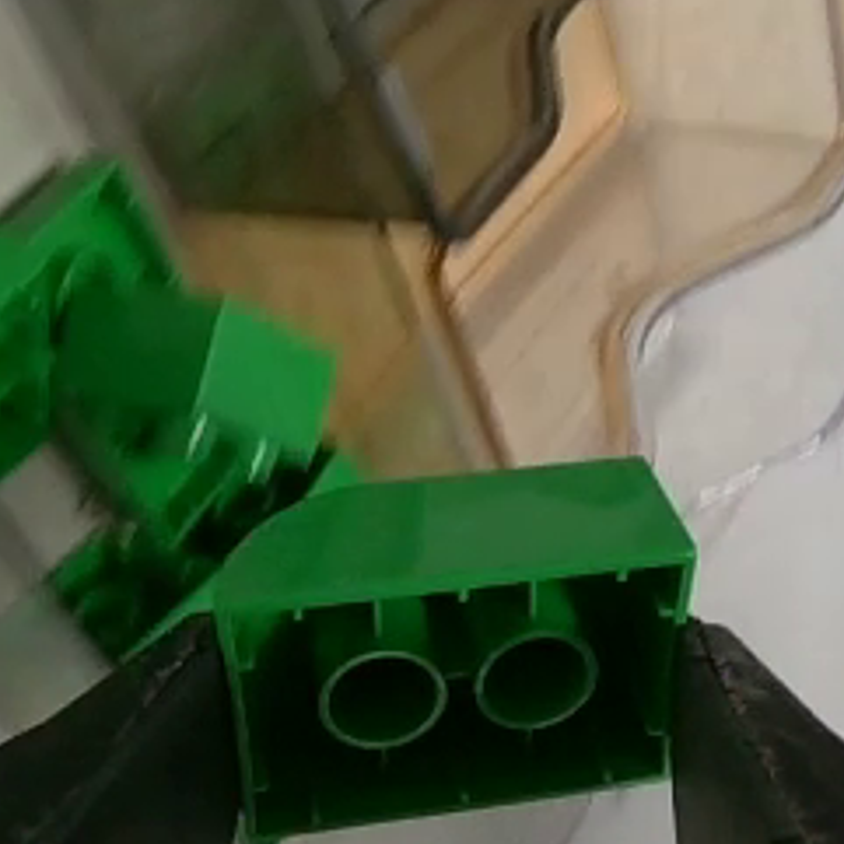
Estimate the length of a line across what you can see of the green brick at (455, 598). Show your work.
Real size ≈ 3.5 cm
Endpoints: (438, 481), (487, 803)
Size in pixels = √((487 − 438)² + (803 − 481)²) = 326 px
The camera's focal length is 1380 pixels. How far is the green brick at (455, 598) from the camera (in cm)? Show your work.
Depth = focal length × real size ÷ size in pixels = 1380 × 3.5 ÷ 326 = 14.8 cm
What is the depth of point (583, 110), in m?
0.360
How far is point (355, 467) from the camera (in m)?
0.265
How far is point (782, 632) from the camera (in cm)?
56.0
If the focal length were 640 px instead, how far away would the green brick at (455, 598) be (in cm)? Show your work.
Depth = focal length × real size ÷ size in pixels = 640 × 3.5 ÷ 326 = 6.9 cm
